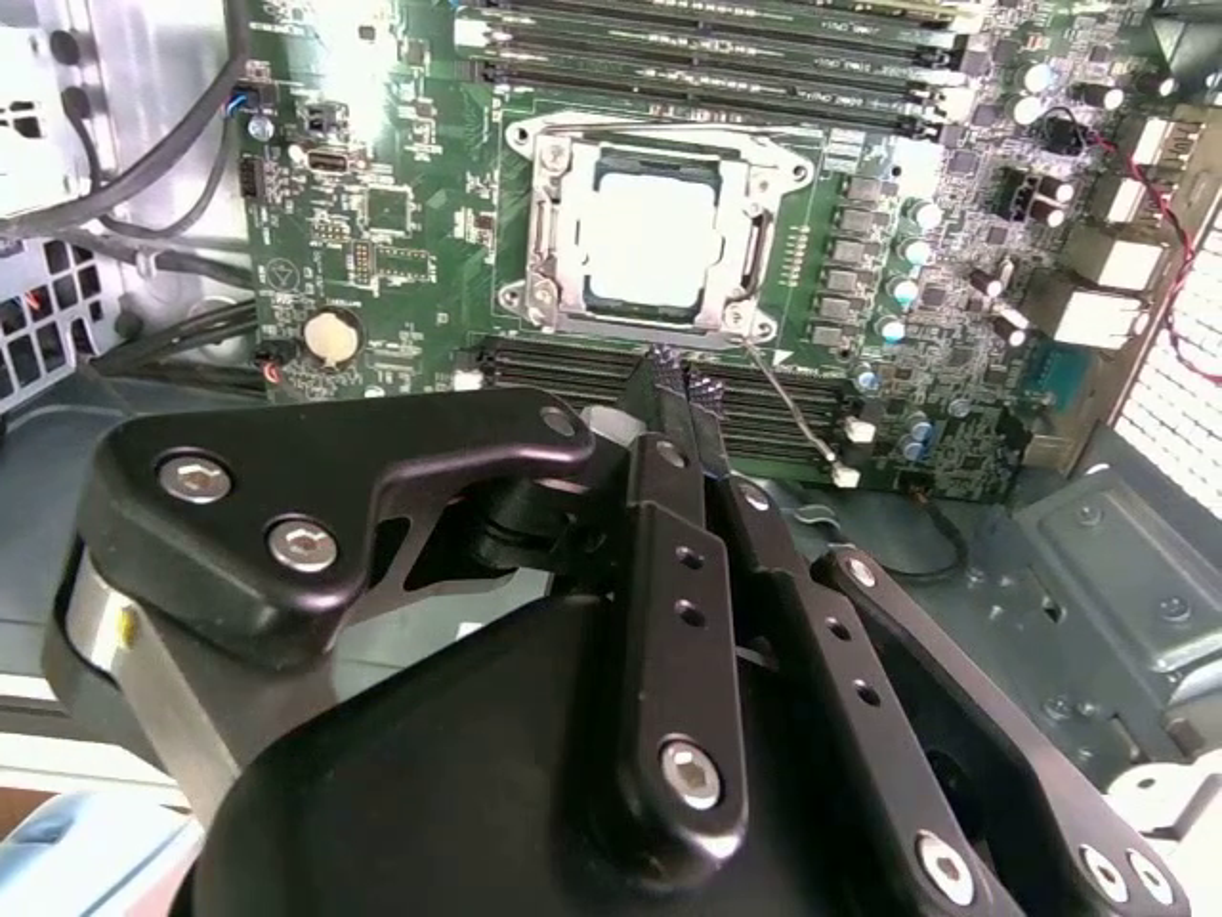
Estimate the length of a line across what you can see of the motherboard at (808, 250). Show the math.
Real span ≈ 30.6 cm
Opposite edges: (252, 250), (1165, 250)
Apparent span = 1165 − 252 = 913 px
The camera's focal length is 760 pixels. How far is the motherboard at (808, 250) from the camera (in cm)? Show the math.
Depth = focal length × real span / apparent span = 760 × 30.6 / 913 = 25.5 cm
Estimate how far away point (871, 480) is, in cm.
31.1
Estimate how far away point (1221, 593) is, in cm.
19.5
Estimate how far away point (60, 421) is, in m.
0.291
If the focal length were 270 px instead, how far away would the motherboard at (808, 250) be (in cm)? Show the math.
Depth = focal length × real span / apparent span = 270 × 30.6 / 913 = 9.0 cm
